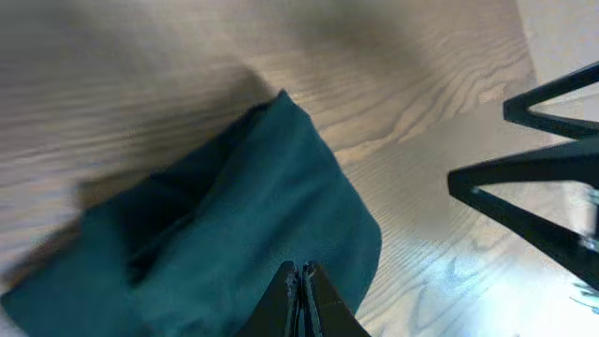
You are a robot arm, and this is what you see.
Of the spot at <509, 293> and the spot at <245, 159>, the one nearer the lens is the spot at <245, 159>.
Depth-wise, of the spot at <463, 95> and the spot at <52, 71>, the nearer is the spot at <52, 71>.
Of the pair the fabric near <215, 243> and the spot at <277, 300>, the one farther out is the fabric near <215, 243>.
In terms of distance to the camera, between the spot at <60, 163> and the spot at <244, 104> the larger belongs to the spot at <244, 104>.
